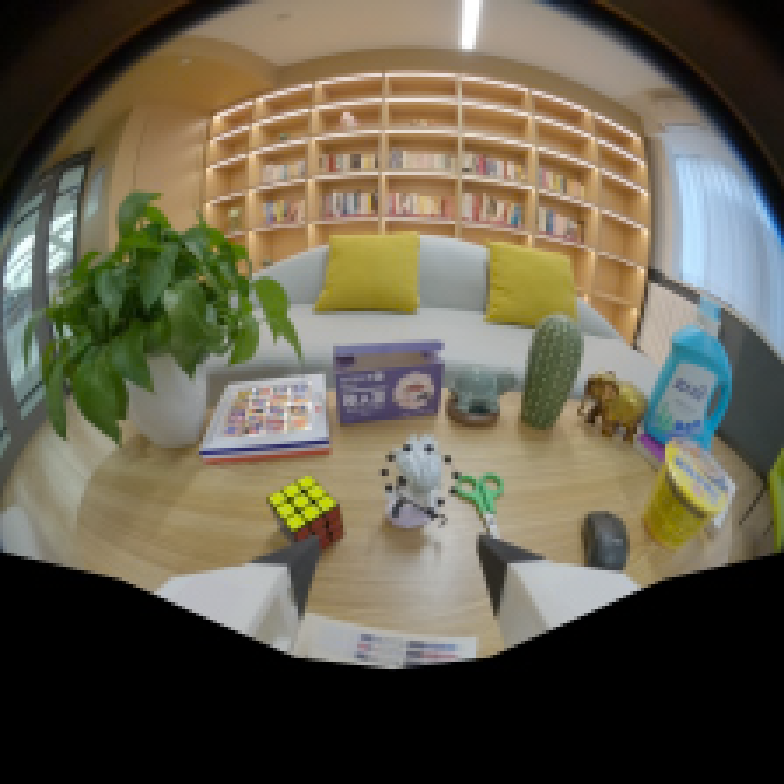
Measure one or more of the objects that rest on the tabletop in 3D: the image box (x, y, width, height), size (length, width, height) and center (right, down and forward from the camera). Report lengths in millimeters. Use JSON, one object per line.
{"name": "rubik's cube", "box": [266, 476, 77, 74], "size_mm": [58, 54, 61], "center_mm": [-87, 135, 286]}
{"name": "white figurine", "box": [385, 434, 67, 94], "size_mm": [59, 32, 108], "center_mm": [24, 102, 300]}

